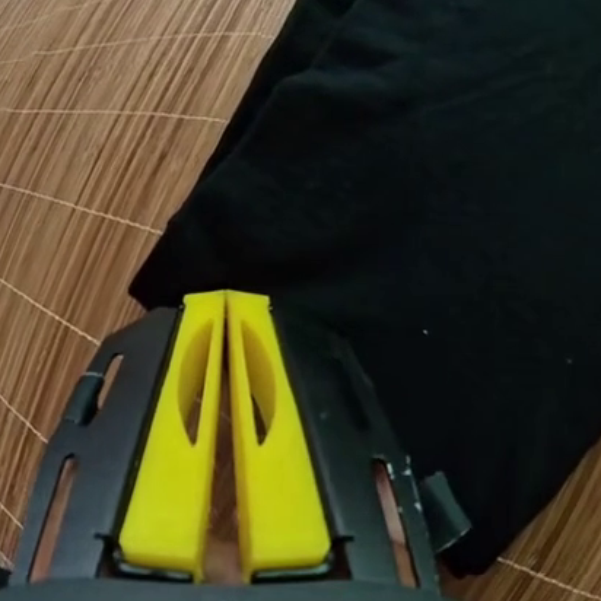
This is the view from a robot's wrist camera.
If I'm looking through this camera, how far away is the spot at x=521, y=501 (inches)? 6
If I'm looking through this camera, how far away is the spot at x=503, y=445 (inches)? 6
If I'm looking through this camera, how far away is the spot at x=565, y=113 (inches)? 6
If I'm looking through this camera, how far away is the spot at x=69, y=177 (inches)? 11
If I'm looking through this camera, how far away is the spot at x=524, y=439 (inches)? 6
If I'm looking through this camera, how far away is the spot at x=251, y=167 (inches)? 8
